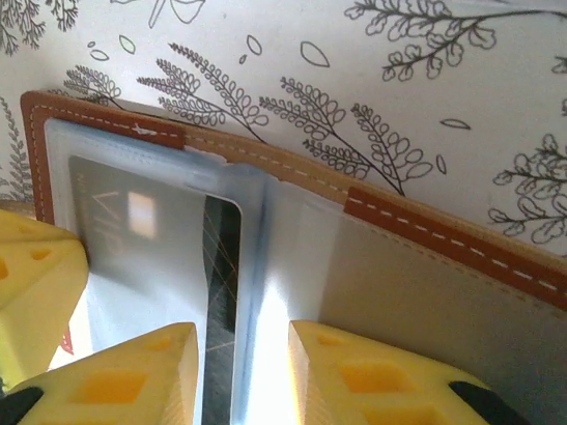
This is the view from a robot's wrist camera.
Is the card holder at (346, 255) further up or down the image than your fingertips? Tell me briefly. The card holder at (346, 255) is further up in the image.
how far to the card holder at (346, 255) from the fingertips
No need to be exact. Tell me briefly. Measured at the fingertips, my distance to the card holder at (346, 255) is 3 cm.
